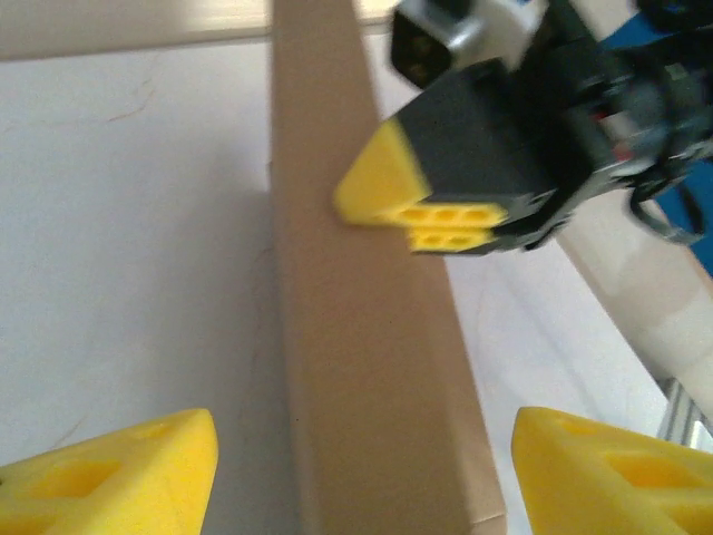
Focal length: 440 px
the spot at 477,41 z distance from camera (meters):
0.202
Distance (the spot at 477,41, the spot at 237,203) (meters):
0.268
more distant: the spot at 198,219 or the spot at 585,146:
spot at 198,219
